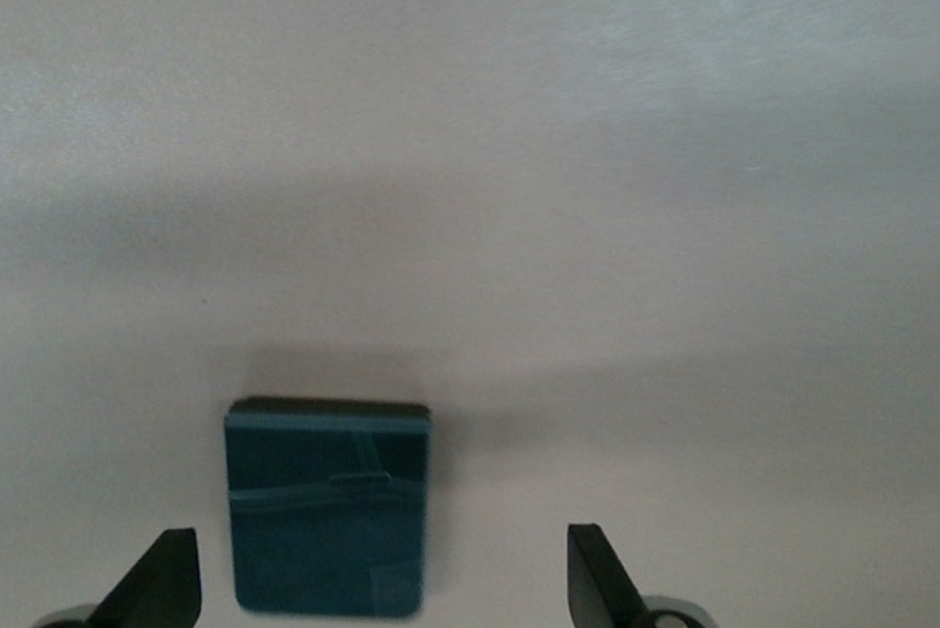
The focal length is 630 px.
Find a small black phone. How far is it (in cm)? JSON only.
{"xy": [326, 511], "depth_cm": 22.1}
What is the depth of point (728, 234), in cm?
20.9
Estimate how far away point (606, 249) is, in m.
0.211
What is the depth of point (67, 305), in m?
0.219
